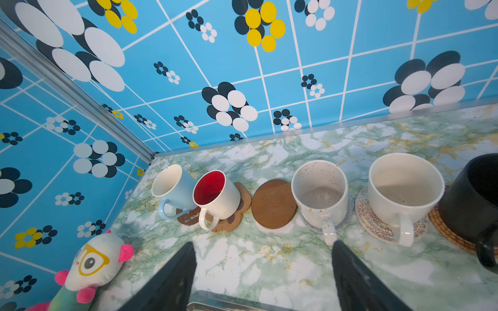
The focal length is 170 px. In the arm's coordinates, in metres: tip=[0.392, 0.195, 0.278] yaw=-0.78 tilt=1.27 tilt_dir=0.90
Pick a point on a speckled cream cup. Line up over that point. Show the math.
Speckled cream cup: at (319, 185)
Going straight down, the gripper lands at: (317, 308)
Offset right in the picture ≈ 0.050 m
Offset up in the picture ≈ 0.184 m
Picture right, in the arm's axes = (cos(yaw), sin(yaw)) = (cos(-0.78), sin(-0.78)) = (0.711, -0.703)
Picture up, in the arm's axes = (-sin(yaw), cos(yaw)) = (0.703, 0.711)
Move = offset right × picture right + offset up × picture up = 0.050 × (0.711, -0.703) + 0.184 × (0.703, 0.711) = (0.165, 0.096) m
New position = tip + move = (0.392, 0.195) + (0.165, 0.096) = (0.557, 0.291) m
Distance to move = √(0.165² + 0.096²) = 0.191 m
Lined up before the move (within 0.02 m)? 0.191 ≥ 0.02, so no
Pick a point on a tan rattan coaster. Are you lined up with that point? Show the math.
Tan rattan coaster: at (459, 241)
Going straight down, the gripper lands at: (317, 308)
Offset right in the picture ≈ 0.225 m
Offset up in the picture ≈ 0.065 m
Picture right, in the arm's axes = (cos(yaw), sin(yaw)) = (cos(-0.78), sin(-0.78)) = (0.711, -0.703)
Picture up, in the arm's axes = (-sin(yaw), cos(yaw)) = (0.703, 0.711)
Move = offset right × picture right + offset up × picture up = 0.225 × (0.711, -0.703) + 0.065 × (0.703, 0.711) = (0.206, -0.112) m
New position = tip + move = (0.392, 0.195) + (0.206, -0.112) = (0.598, 0.083) m
Distance to move = √(0.206² + (-0.112)²) = 0.234 m
Lined up (within 0.02 m)? 0.234 ≥ 0.02, so no
